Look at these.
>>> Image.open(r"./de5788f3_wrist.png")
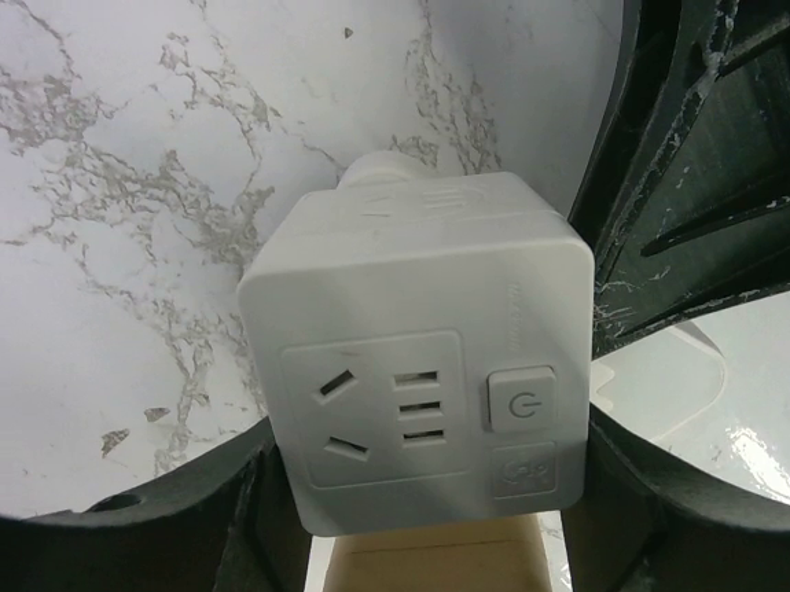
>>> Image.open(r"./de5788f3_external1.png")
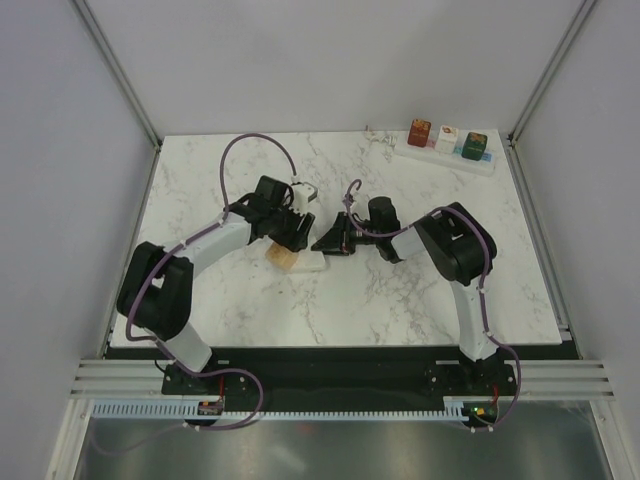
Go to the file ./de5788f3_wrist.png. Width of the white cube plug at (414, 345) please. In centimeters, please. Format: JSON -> {"result_cm": 6.0}
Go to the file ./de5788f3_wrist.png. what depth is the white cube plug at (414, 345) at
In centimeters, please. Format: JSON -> {"result_cm": 9.5}
